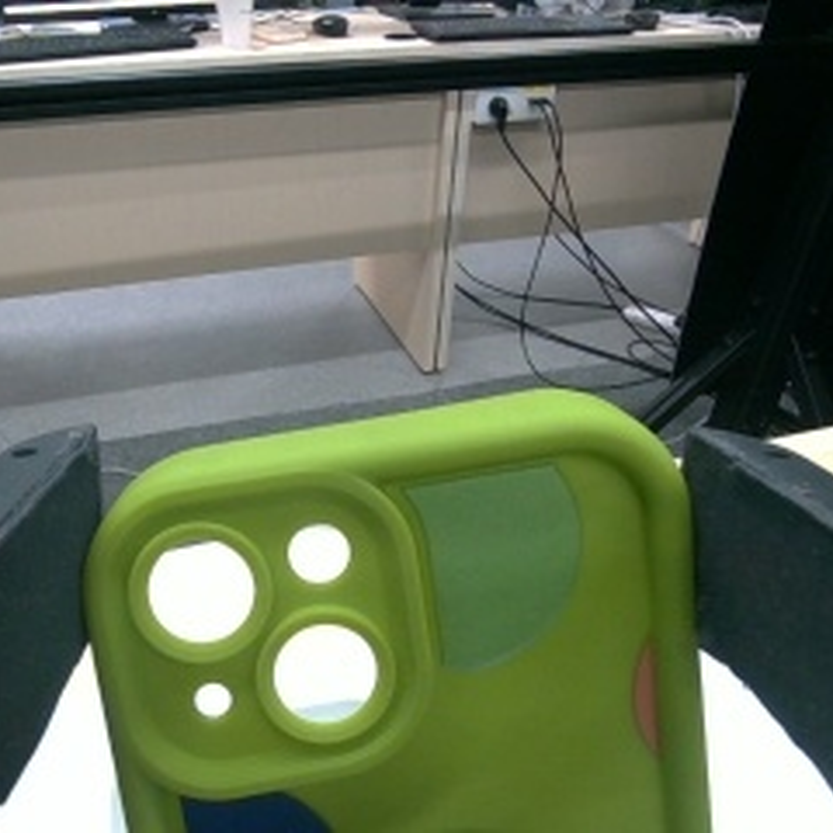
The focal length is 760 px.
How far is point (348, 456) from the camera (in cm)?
8.7
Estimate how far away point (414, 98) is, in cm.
148.9
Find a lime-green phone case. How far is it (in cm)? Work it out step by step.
Pixel: (498, 581)
Edges: (88, 612), (692, 612)
Size in pixels = 692 − 88 = 604 px
Real size ≈ 7.2 cm
Depth = focal length × real size / size in pixels = 760 × 7.2 / 604 = 9.1 cm
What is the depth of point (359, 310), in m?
2.144
